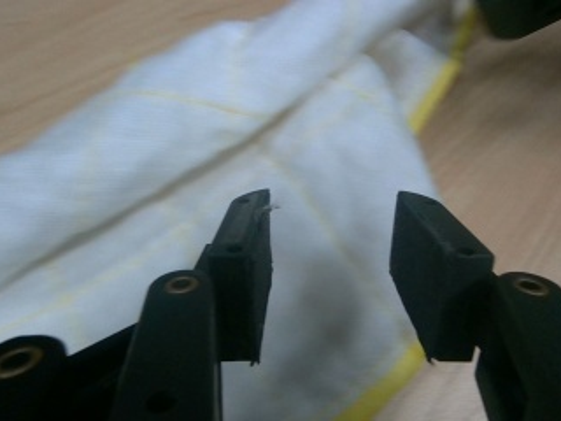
At what distance from the camera does point [482, 320] appear?
[A] 14 cm
[B] 4 cm
[C] 7 cm
[D] 28 cm
=> C
Tell me the distance from the camera to point [539, 95].
[A] 6 cm
[B] 11 cm
[C] 19 cm
=> C
Looking at this photo, what's the depth of point [300, 290]?
[A] 14 cm
[B] 8 cm
=> A
nearer the camera? point [425, 271] or point [176, 120]
[A] point [176, 120]
[B] point [425, 271]
=> B
Let me check the distance from point [137, 235] to point [53, 183].
[A] 4 cm
[B] 2 cm
=> A
